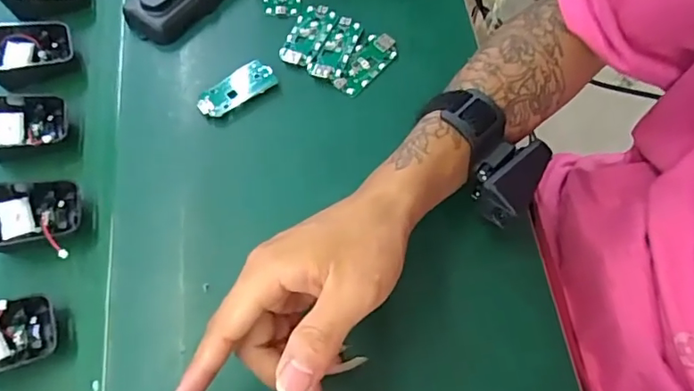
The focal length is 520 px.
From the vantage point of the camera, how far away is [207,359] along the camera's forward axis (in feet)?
0.863

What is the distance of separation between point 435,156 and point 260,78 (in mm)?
175

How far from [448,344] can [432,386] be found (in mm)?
29

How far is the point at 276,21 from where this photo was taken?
1.456 feet

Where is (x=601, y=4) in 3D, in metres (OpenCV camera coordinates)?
(0.167, -0.125, 0.337)

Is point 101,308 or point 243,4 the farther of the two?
point 243,4

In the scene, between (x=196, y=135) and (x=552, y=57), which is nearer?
(x=552, y=57)

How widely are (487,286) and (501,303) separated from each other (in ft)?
0.047

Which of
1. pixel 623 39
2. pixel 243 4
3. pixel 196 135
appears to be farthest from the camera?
pixel 243 4

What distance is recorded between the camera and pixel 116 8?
477mm

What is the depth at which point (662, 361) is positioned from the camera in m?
0.383

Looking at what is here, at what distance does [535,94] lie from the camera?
0.355 m

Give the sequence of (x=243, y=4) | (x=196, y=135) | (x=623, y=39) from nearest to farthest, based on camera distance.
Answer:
(x=623, y=39), (x=196, y=135), (x=243, y=4)

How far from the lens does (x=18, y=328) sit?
1.126 ft

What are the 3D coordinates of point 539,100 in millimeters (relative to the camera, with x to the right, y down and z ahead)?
(132, -65, 356)

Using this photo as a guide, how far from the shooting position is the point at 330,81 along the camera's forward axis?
41.8 cm

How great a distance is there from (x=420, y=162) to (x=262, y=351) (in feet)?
0.454

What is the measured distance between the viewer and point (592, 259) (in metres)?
0.430

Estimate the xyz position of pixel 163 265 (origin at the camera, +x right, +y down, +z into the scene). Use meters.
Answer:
(-0.129, 0.049, 0.372)

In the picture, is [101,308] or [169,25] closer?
[101,308]

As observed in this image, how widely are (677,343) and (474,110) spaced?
0.743 feet

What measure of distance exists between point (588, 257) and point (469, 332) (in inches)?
5.74

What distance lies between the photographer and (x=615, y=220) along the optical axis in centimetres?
43.3
